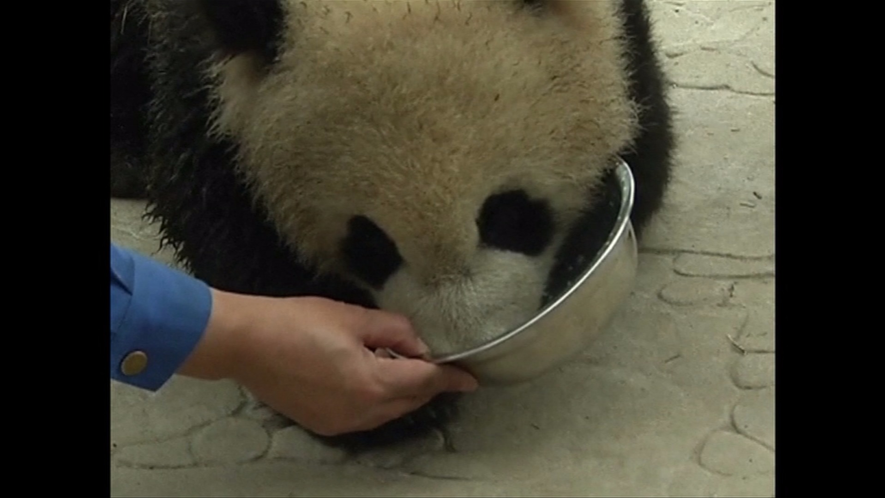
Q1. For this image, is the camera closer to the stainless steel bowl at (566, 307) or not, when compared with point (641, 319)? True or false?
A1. true

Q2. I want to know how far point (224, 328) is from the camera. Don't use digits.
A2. forty-three inches

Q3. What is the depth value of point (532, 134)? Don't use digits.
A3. forty-four inches

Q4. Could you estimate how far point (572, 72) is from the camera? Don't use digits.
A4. forty-five inches

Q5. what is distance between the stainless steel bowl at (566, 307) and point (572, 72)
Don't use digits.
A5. six inches

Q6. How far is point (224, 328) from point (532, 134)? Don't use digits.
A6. nine inches

